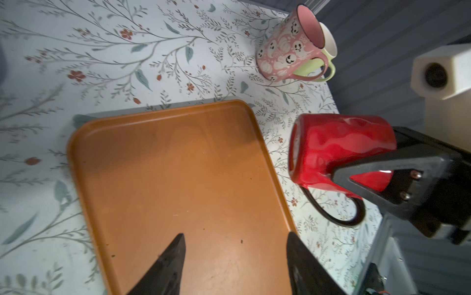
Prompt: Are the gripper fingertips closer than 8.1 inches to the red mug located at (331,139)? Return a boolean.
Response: true

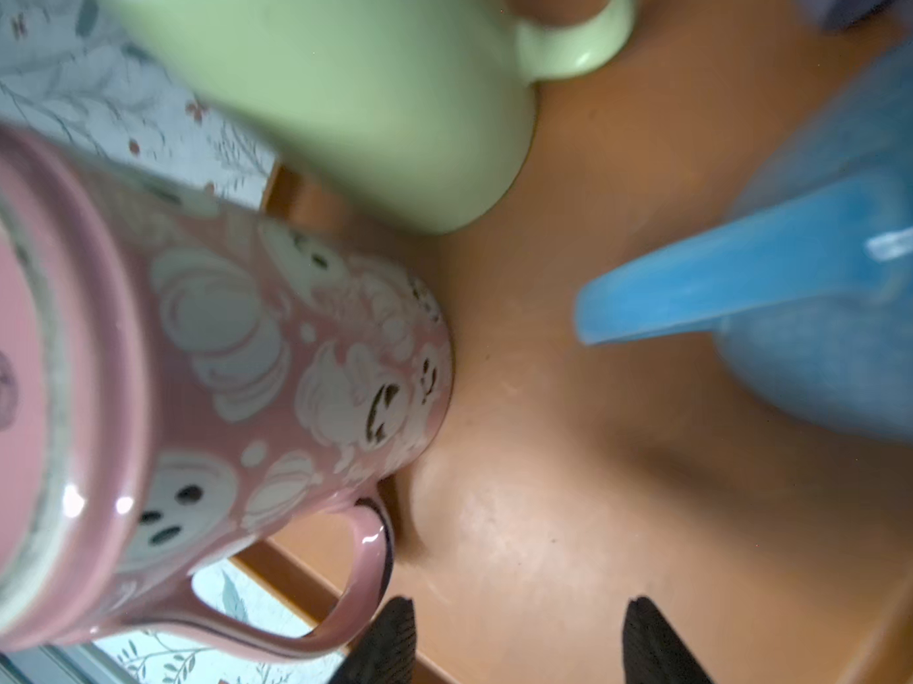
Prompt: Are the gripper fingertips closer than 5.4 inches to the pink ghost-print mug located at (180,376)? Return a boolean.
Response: true

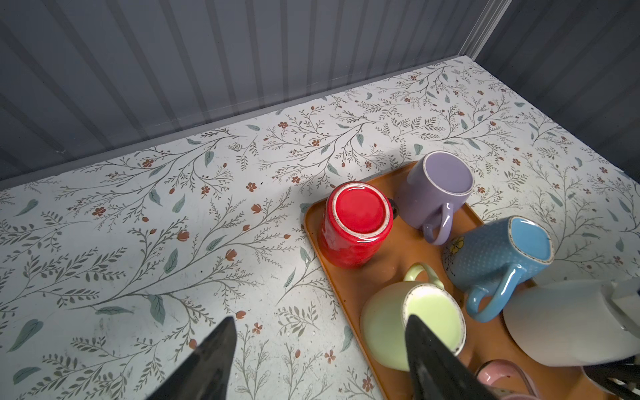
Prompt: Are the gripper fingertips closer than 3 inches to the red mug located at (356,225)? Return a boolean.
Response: false

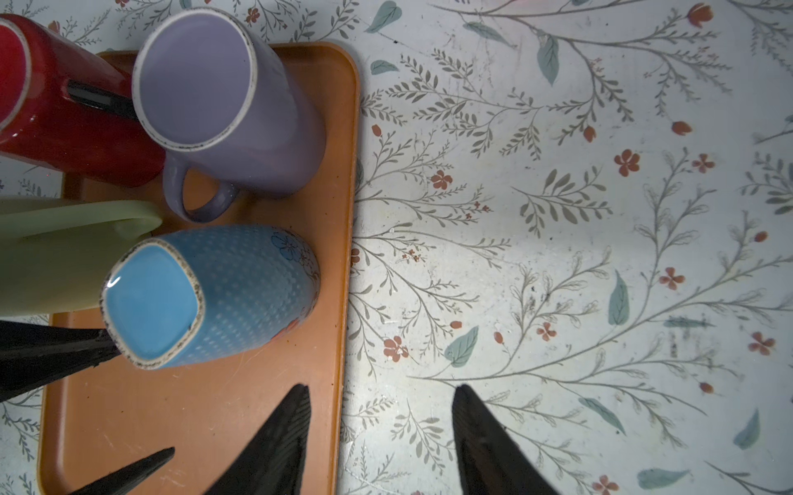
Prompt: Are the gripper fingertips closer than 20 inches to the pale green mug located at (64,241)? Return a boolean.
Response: true

